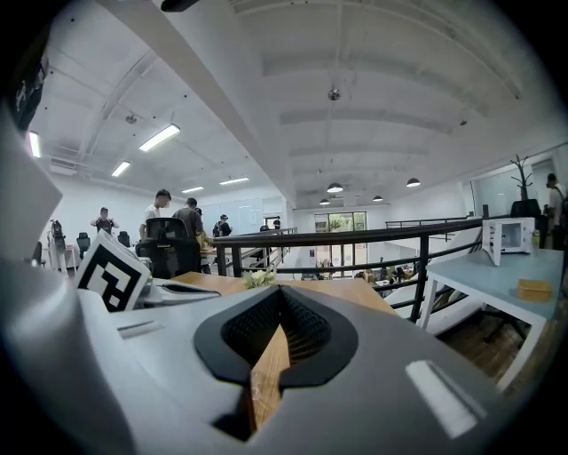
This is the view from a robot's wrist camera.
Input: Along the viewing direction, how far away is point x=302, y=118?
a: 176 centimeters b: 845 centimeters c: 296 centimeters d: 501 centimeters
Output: c
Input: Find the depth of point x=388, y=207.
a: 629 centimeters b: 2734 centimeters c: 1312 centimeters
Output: a
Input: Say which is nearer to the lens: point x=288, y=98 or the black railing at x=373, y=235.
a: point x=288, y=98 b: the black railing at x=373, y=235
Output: b
